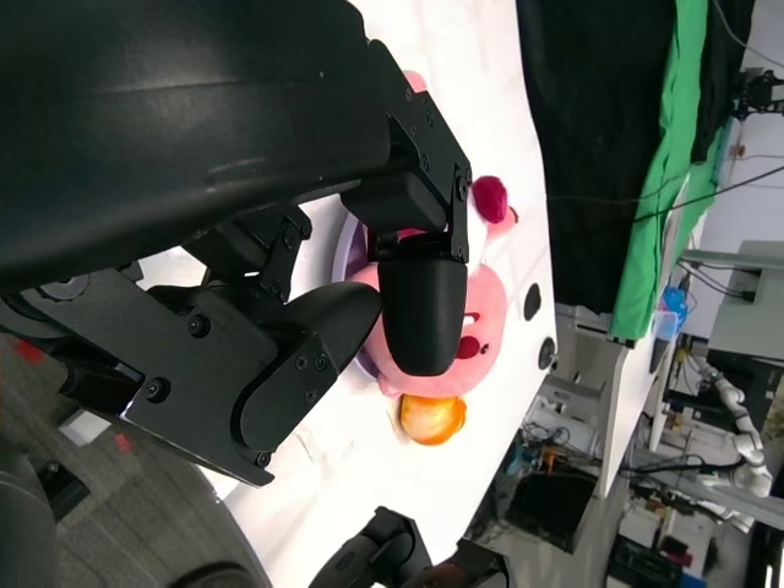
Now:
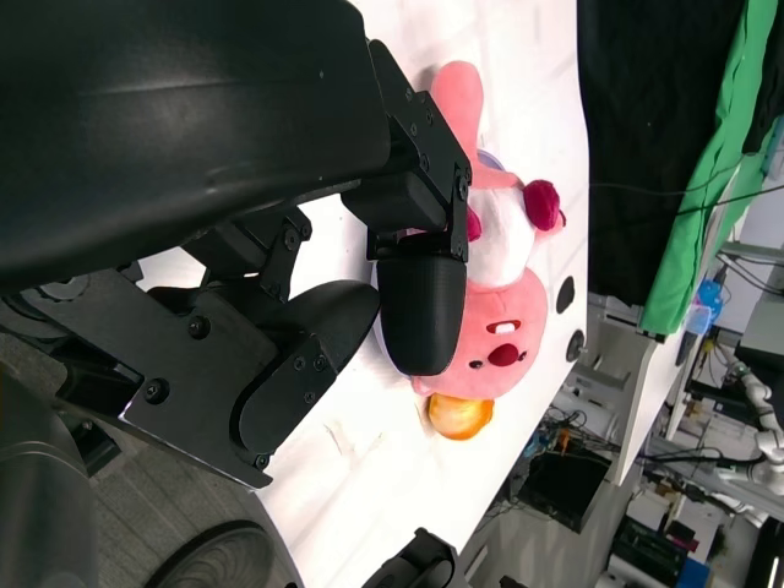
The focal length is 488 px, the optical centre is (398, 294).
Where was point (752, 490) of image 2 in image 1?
[736, 495]
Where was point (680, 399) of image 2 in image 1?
[659, 410]
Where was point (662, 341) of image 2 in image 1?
[632, 346]
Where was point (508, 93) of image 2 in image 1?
[458, 104]
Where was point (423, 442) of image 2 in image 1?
[397, 449]
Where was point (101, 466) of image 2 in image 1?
[67, 510]
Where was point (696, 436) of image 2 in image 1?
[680, 448]
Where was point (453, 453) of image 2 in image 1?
[428, 459]
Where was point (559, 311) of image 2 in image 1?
[527, 318]
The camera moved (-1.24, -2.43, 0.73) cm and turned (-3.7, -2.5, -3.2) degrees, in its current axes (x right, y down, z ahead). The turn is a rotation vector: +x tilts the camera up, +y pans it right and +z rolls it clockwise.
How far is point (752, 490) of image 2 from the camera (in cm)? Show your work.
Same point in image 1: (736, 495)
Lens distortion: small
Without the rotation = (736, 495) rotated by (3.7, 2.5, 3.2) degrees = (748, 484)
Disparity in y = 484 - 490 = -6 px, too small to triangulate
Depth by eye ≈ 210.6 cm
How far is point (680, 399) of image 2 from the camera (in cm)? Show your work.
Same point in image 1: (659, 410)
Lens distortion: small
Without the rotation = (659, 410) rotated by (3.7, 2.5, 3.2) degrees = (677, 395)
Disparity in y = 395 - 399 = -4 px, too small to triangulate
Depth by eye ≈ 277.5 cm
